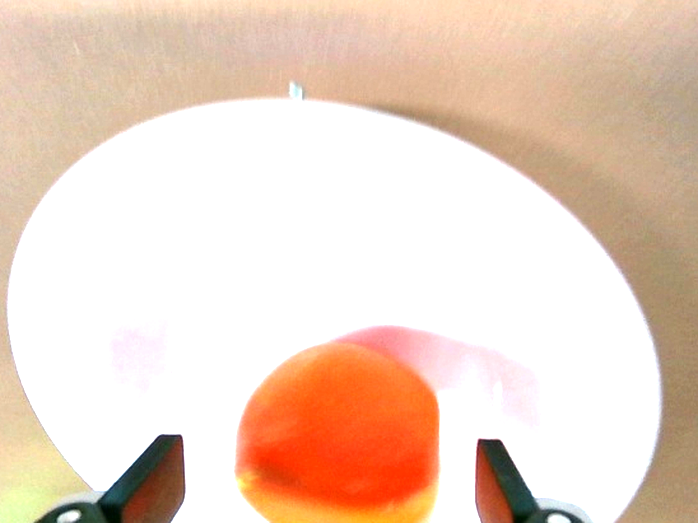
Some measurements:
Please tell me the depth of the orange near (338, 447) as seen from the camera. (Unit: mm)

150 millimeters

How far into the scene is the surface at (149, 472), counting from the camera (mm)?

128 millimeters

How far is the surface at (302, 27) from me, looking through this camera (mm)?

140 millimeters

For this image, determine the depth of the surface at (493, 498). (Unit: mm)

126 millimeters

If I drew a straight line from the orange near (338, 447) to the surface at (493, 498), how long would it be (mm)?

48 millimeters

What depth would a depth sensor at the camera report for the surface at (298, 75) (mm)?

146 millimeters

